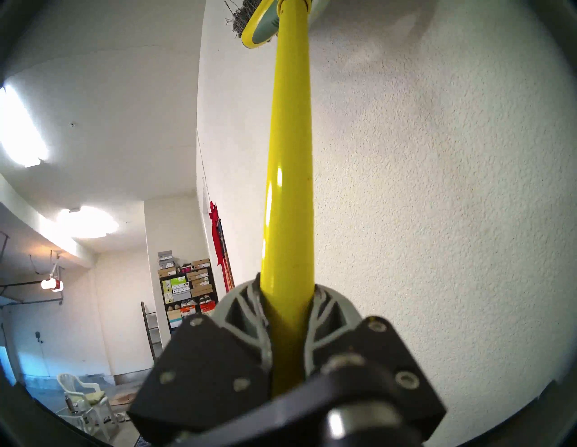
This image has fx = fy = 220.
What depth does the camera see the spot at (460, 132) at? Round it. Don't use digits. twenty centimetres
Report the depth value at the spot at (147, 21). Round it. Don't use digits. one hundred thirty centimetres
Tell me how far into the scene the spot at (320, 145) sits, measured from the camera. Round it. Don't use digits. forty-two centimetres
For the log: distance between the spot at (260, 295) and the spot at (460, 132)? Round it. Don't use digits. twenty-five centimetres
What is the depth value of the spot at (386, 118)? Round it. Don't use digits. twenty-eight centimetres
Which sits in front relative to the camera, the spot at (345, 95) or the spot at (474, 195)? the spot at (474, 195)
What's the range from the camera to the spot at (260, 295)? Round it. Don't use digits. ten centimetres
